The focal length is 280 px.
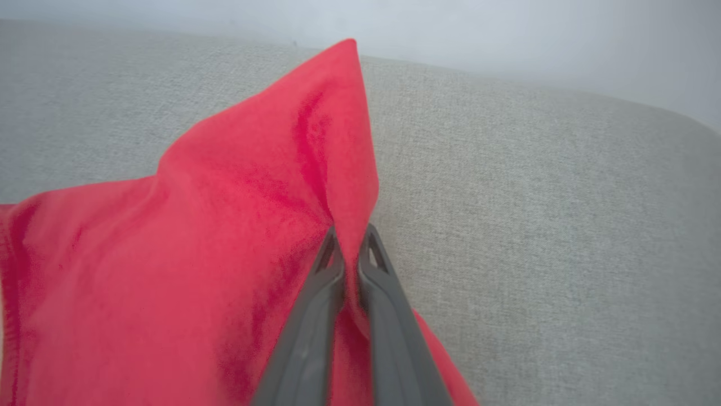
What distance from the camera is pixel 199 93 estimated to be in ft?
0.716

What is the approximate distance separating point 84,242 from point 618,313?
12.26 inches

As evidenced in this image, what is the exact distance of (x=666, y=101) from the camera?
0.352 metres

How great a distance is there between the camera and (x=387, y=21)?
34.3 centimetres

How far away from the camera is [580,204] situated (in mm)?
186

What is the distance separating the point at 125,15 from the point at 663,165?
0.682 m

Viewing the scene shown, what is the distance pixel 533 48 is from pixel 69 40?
52.2cm

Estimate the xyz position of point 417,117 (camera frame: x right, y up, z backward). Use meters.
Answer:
(0.044, 0.083, -0.216)

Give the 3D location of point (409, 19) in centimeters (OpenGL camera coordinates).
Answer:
(6.0, 25.3, -33.7)

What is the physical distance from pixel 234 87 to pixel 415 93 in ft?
0.494

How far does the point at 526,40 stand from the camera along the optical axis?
0.330 metres

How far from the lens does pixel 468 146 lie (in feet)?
0.669

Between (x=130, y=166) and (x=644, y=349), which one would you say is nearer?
(x=644, y=349)

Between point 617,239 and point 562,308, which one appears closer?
point 562,308

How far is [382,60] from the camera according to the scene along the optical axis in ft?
0.843

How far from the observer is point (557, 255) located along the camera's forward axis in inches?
6.58

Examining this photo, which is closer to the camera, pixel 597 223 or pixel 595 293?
pixel 595 293

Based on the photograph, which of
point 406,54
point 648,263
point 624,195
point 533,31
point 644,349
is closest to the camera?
point 644,349

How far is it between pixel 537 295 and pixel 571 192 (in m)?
0.086

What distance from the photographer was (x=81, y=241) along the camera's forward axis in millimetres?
151

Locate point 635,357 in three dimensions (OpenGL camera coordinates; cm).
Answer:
(15.3, -7.5, -14.4)

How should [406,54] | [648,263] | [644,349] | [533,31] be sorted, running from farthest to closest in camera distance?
[406,54] > [533,31] > [648,263] > [644,349]

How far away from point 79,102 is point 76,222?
12.6 centimetres
